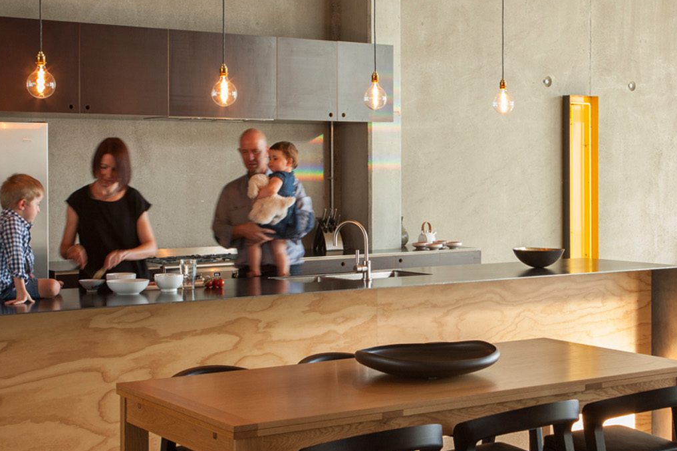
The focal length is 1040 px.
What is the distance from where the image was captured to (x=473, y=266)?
671 centimetres

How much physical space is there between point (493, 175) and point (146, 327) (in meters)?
4.72

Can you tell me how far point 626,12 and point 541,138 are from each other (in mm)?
1652

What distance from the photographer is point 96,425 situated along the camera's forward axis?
16.9ft

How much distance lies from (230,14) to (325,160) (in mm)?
1425

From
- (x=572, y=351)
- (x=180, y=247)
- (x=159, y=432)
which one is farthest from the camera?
(x=180, y=247)

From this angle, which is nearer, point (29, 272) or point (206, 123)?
point (29, 272)

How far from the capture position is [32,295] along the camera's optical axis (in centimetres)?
519

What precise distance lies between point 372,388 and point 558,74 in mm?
6492

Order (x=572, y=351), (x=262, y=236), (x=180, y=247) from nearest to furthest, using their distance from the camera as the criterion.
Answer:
(x=572, y=351), (x=262, y=236), (x=180, y=247)

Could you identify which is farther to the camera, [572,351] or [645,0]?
[645,0]

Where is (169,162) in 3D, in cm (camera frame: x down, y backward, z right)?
(-47, -786, -125)

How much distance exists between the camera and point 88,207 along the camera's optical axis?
5.92m

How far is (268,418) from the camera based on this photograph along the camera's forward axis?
127 inches

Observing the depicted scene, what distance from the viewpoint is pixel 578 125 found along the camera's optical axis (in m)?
9.61

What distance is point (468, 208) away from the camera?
910 centimetres

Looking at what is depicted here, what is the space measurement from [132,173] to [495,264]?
2.60 metres

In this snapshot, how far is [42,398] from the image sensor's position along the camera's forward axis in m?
4.98

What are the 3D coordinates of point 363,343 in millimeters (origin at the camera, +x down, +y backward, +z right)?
(652, -5799, 141)

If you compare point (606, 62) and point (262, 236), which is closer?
point (262, 236)

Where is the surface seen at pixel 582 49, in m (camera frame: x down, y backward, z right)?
(-1.67, -9.70, 2.31)

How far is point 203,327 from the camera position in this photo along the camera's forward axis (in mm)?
5397

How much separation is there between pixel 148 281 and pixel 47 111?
1.86 meters
